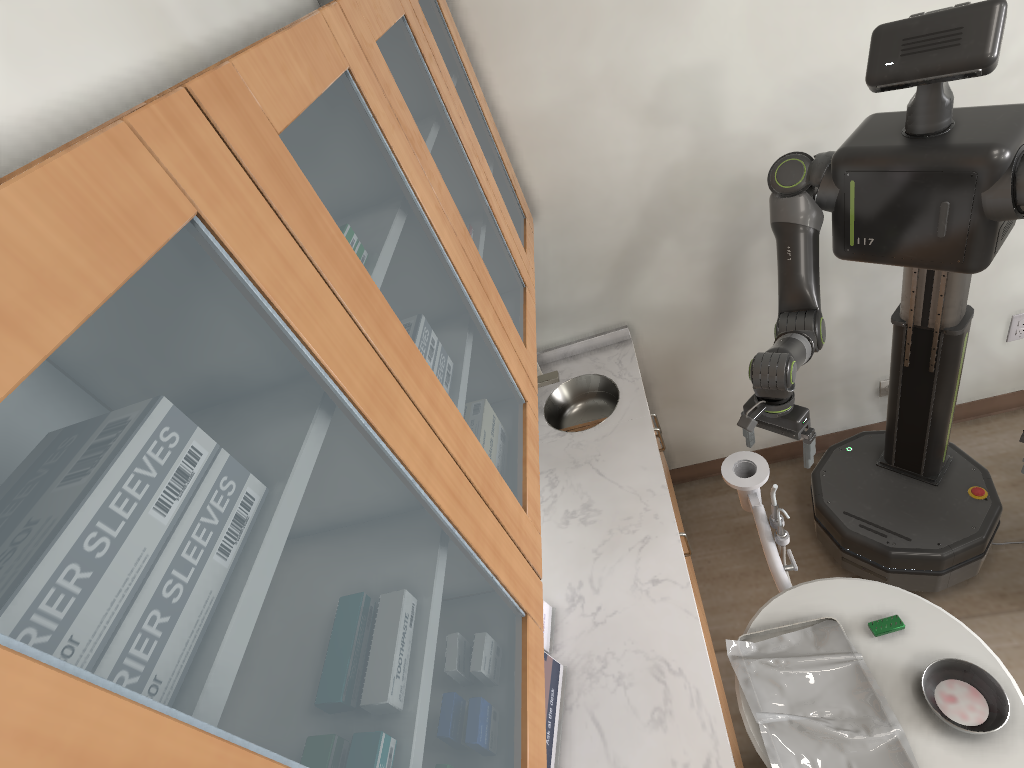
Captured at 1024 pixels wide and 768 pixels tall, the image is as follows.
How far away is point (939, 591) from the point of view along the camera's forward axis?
70.47 inches

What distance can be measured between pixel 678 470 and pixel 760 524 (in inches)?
38.62

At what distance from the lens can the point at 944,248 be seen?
3.526 feet

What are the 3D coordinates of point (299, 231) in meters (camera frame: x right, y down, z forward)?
(-0.168, -0.120, 0.430)

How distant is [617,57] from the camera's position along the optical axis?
1352 mm

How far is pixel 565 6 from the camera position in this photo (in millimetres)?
1284

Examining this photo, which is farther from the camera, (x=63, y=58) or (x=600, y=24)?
(x=600, y=24)

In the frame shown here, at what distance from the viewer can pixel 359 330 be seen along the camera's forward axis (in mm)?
476

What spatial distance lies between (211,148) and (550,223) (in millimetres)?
1366

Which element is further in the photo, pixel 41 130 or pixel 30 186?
pixel 41 130

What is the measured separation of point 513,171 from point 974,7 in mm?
990

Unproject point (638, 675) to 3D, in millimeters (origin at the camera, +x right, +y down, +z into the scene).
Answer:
(263, 606, 1132)

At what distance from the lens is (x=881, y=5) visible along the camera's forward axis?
50.07 inches

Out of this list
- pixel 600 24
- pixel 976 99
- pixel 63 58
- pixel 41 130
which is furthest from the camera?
pixel 976 99

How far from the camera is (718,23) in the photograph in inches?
51.22

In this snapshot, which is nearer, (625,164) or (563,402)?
(625,164)

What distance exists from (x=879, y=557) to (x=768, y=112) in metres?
1.389

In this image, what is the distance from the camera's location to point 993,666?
3.284 ft

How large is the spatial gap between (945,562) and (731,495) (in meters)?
0.772

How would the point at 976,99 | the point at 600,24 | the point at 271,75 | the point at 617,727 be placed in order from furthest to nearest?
the point at 976,99 → the point at 600,24 → the point at 617,727 → the point at 271,75

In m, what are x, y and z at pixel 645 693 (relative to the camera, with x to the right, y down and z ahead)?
(0.271, 0.628, 1.104)

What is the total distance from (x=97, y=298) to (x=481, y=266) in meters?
0.698

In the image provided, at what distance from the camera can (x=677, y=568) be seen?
1261mm
